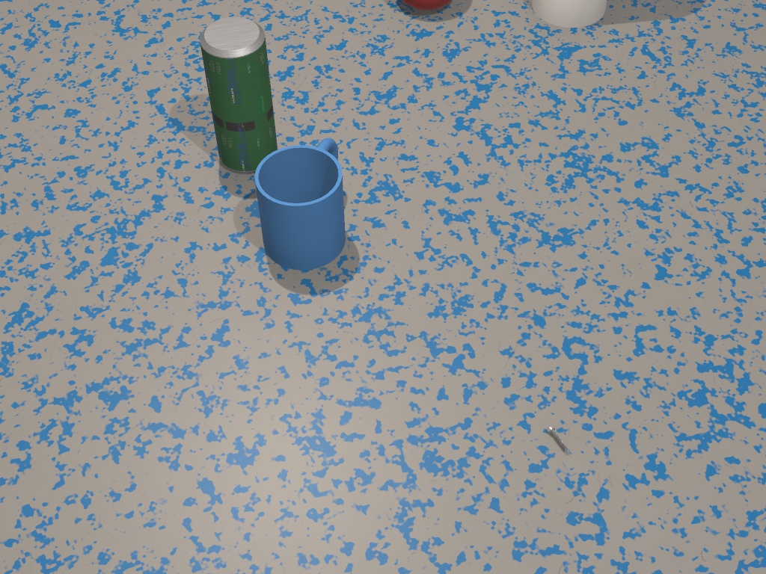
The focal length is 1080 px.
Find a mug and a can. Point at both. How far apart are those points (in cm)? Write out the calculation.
Mug: at (303, 223), depth ≈ 84.6 cm
Can: at (239, 91), depth ≈ 88.9 cm
Gap in the image plane ≈ 12.5 cm
Depth gap = 88.9 - 84.6 = 4.3 cm
Total distance = √(gap in the image plane² + depth gap²) = √(12.5² + 4.3²) = 13.2 cm
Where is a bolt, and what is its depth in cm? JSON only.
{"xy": [552, 431], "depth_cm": 78.0}
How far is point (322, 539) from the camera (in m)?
0.731
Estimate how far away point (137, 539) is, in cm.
73.2
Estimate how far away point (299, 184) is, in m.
0.905
